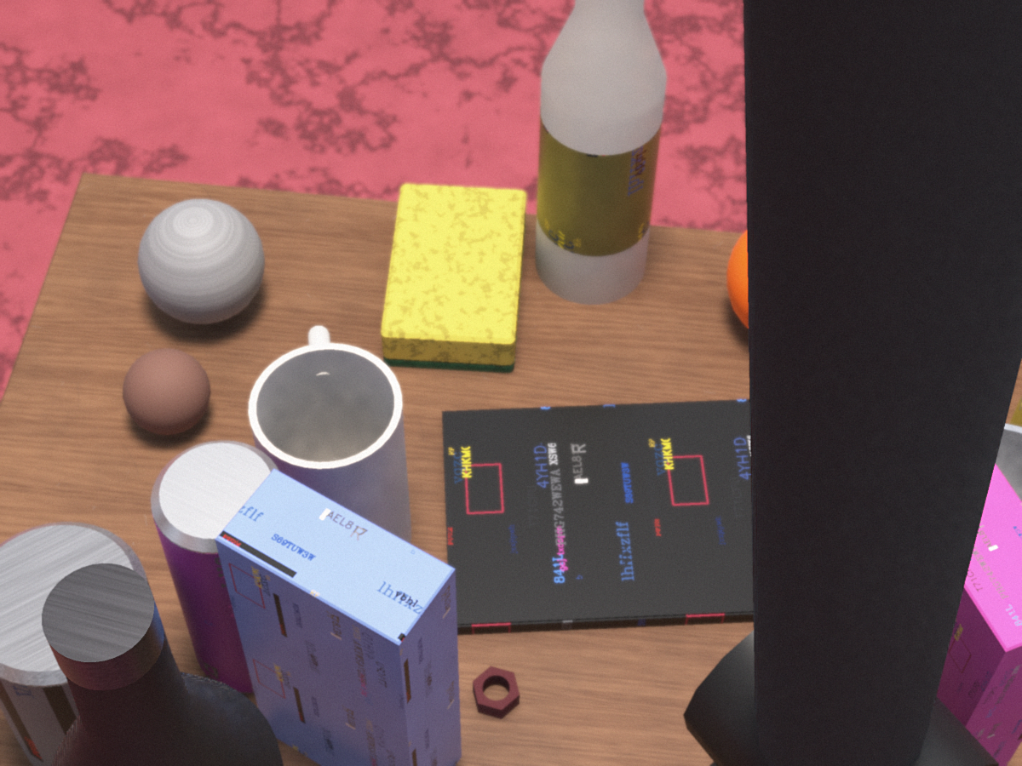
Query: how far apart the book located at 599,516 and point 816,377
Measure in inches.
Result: 19.0
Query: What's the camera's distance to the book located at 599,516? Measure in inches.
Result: 32.1
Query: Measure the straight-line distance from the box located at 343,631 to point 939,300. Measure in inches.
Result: 14.1
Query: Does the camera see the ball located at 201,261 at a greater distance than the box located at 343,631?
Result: Yep.
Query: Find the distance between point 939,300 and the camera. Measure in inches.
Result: 11.9
